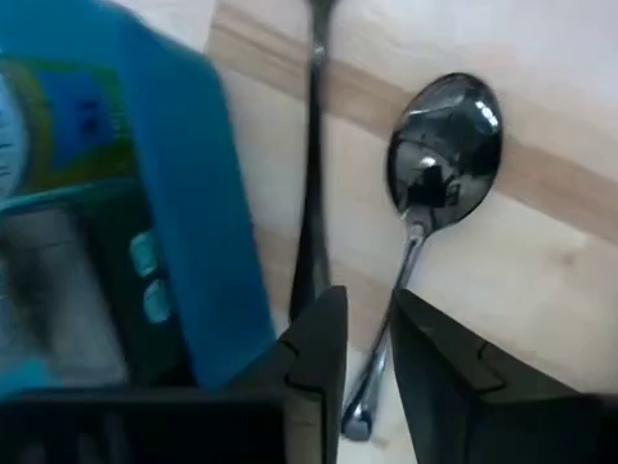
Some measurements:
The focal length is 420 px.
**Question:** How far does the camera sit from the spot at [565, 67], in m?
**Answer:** Around 0.134 metres.

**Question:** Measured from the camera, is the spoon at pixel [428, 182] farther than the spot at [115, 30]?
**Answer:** Yes.

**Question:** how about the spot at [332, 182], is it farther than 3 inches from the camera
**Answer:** Yes.

